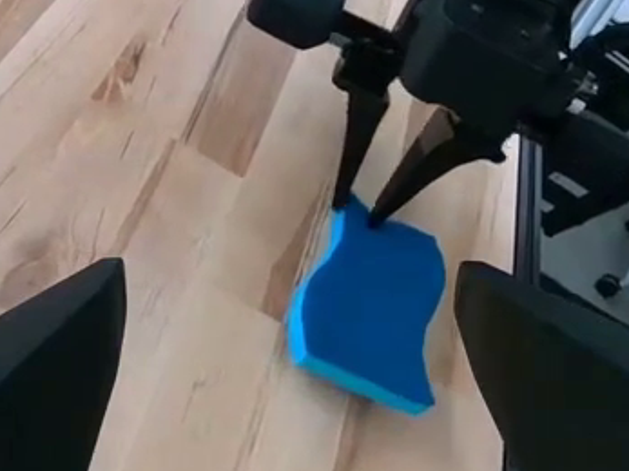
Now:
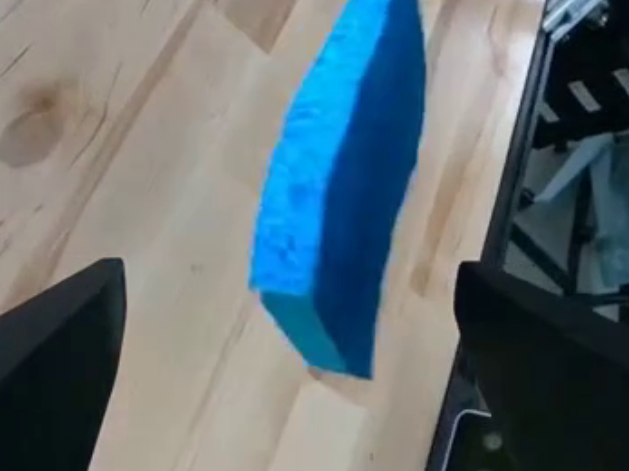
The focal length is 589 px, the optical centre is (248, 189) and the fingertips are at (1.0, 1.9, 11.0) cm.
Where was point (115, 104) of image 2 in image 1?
[102, 243]
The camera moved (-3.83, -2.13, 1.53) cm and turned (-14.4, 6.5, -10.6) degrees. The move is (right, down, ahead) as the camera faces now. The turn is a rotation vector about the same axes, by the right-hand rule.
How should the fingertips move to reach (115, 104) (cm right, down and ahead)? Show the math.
Match in image 1: (102, 243)
Lens distortion: small
Without the rotation = (102, 243) rotated by (14.4, -6.5, 10.6) degrees = (32, 58)
Disparity in x = 32 - 115 = -83 px
Pixels from centre = 32 - 248 = -216 px
Depth = (focal length * move right - pixels from centre * move ahead) / disparity = (589 * (-3.83) - (-216) * 1.53) / (-83) = (-2255.87 - (-330.48)) / (-83) = -1925.39 / (-83) = 23.2 cm
Right of the camera = (x - centre x) * depth / focal length = (115 - 248) * 23.2 / 589 = -5.2 cm
Down from the camera = (y - centre y) * depth / focal length = (104 - 189) * 23.2 / 589 = -3.3 cm
From the fingertips = (right, down, depth) - fingertips = (-5.2, -3.3, 23.2) - (1.0, 1.9, 11.0) = (-6.2, -5.2, 12.2) cm
Would closing now pinch that exact spot? no
